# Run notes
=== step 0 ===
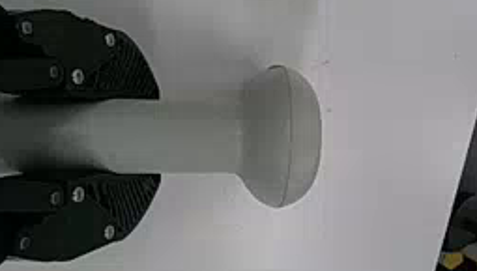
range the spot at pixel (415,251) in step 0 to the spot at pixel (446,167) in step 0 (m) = 0.091
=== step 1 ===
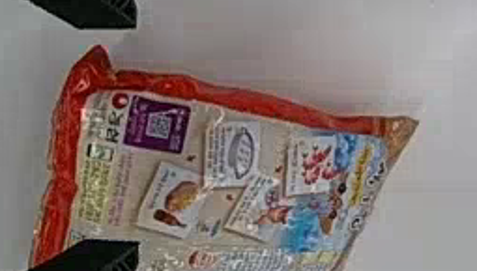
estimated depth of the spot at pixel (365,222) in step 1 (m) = 0.333
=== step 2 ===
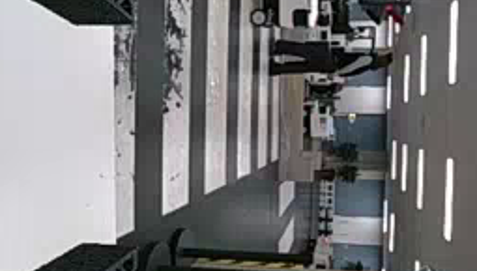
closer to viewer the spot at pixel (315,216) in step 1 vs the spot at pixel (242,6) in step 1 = spot at pixel (242,6) in step 1
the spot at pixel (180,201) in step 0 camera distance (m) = 0.241
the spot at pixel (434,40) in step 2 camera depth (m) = 7.028
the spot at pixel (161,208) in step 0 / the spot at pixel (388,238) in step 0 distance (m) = 0.226
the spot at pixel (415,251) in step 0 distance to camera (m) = 0.393
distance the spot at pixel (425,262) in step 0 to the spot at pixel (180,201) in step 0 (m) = 0.303
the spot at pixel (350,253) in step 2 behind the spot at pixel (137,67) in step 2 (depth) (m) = 11.414
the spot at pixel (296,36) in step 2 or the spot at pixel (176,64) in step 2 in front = spot at pixel (176,64) in step 2
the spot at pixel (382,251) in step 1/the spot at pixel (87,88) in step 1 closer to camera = spot at pixel (87,88) in step 1
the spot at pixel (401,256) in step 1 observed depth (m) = 0.363
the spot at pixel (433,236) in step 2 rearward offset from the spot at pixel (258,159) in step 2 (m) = 1.663
